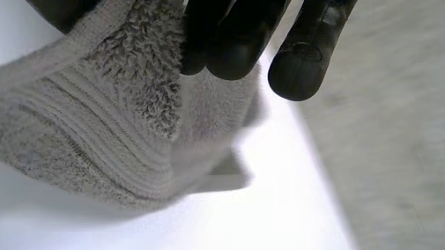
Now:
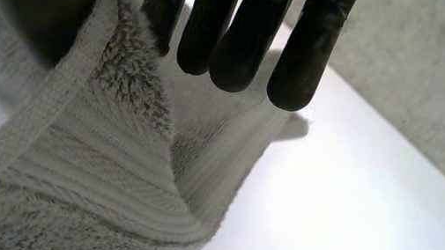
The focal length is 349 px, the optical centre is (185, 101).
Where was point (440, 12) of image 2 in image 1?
[420, 128]
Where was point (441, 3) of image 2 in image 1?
[425, 121]
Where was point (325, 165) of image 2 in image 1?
[250, 237]
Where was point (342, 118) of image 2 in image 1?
[291, 190]
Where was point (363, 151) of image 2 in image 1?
[295, 230]
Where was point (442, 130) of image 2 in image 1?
[379, 231]
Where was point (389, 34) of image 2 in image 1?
[369, 127]
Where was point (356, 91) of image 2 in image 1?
[320, 164]
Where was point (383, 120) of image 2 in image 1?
[332, 200]
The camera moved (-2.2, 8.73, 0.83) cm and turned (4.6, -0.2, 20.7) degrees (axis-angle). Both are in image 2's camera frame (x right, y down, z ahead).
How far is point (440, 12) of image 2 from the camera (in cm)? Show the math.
Same point in image 1: (420, 128)
Lens distortion: small
Without the rotation = (420, 128) rotated by (-4.6, 0.2, -20.7) degrees = (421, 70)
Shift in y = 70 − 12 = 58 px
Pixels from centre = 70 − 101 = -31 px
Depth = (focal length × move down − pixels from centre × move ahead) / shift = (349 × 8.73 − (-31) × 0.83) / 58 = (3046.77 − (-25.73)) / 58 = 3072.5 / 58 = 53.0 cm
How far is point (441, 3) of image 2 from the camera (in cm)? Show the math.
Same point in image 1: (425, 121)
Lens distortion: small
Without the rotation = (425, 121) rotated by (-4.6, 0.2, -20.7) degrees = (423, 62)
Shift in y = 62 − 3 = 59 px
Pixels from centre = 62 − 101 = -39 px
Depth = (focal length × move down − pixels from centre × move ahead) / shift = (349 × 8.73 − (-39) × 0.83) / 59 = (3046.77 − (-32.37)) / 59 = 3079.14 / 59 = 52.2 cm
